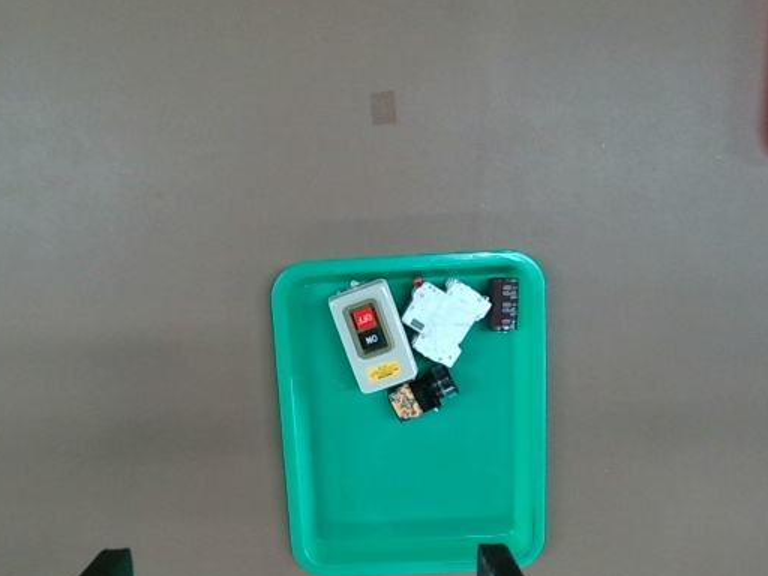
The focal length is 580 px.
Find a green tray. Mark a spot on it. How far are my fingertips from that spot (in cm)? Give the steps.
Where the fingertips would meet: at (308, 557), depth: about 16.4 cm
Green tray: at (389, 497), depth: about 62.4 cm
Ahead = object depth - fingertip depth = 62.4 - 16.4 = 46.0 cm
Right of the fingertips: about 5.8 cm
Down from the fingertips: about 10.9 cm
Straight-line distance = sqrt(ahead^2 + right^2 + down^2) = sqrt(46.0^2 + 5.8^2 + 10.9^2) = 47.6 cm
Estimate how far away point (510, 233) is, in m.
0.573
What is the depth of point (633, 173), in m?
0.560
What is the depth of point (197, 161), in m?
0.569
